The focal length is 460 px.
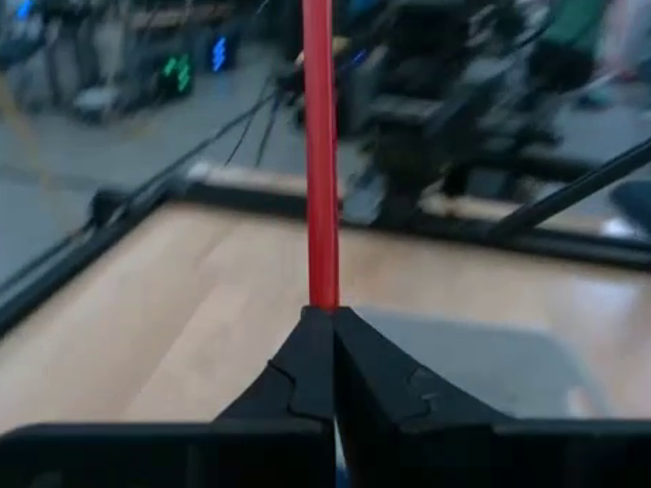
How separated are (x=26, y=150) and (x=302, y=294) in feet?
11.285

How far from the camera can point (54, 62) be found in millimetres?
3744

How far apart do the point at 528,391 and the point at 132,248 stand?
47.4 cm

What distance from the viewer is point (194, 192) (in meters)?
0.710

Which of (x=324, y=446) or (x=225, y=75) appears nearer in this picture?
(x=324, y=446)

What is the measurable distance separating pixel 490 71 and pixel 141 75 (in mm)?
4545

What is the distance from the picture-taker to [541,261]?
0.643m

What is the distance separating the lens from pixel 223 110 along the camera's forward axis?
4353 mm

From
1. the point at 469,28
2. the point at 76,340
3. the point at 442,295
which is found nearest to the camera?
the point at 469,28

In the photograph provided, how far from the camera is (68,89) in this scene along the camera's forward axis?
3872 mm

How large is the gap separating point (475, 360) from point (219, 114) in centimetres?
423.3

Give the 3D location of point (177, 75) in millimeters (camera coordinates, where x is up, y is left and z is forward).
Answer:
(1674, 1477, 4443)

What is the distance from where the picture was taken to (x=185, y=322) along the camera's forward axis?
462 millimetres

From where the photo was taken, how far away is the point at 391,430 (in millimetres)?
61

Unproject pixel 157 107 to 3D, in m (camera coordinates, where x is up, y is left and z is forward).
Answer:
(1.324, 1.638, 4.332)

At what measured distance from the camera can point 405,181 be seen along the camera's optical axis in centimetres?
66.0

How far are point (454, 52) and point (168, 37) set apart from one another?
15.540 feet

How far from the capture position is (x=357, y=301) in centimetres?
52.3

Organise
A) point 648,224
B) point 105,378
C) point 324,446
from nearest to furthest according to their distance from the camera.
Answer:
1. point 324,446
2. point 105,378
3. point 648,224

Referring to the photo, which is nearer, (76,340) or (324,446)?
(324,446)

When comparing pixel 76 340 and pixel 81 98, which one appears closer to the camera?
pixel 76 340

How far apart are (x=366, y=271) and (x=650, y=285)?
1.198ft

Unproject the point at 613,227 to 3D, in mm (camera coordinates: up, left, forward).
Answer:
(24, -437, 728)
